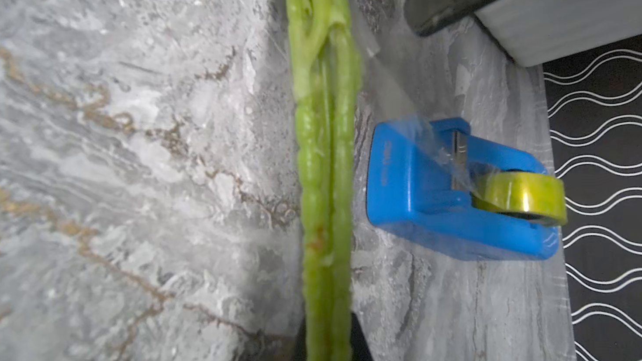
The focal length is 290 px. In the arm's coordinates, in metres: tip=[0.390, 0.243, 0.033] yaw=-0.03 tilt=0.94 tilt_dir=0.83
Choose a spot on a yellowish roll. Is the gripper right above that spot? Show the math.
Yellowish roll: at (519, 194)
Spot straight below the gripper: (295, 316)
Gap right in the image ≈ 0.094 m
Gap up in the image ≈ 0.047 m
Image right, in the arm's axes = (cos(yaw), sin(yaw)) = (cos(-0.03), sin(-0.03)) = (1.000, -0.030)
Image up, in the arm's axes = (-sin(yaw), cos(yaw)) = (0.030, 1.000)
Move = gap right · image right + gap up · image up = 0.094 · (1.000, -0.030) + 0.047 · (0.030, 1.000) = (0.095, 0.044) m
Target = tip + move = (0.390, 0.243) + (0.095, 0.044) = (0.485, 0.287) m
Distance to move = √(0.095² + 0.044²) = 0.105 m
Lined up (within 0.02 m)? 0.105 ≥ 0.02, so no
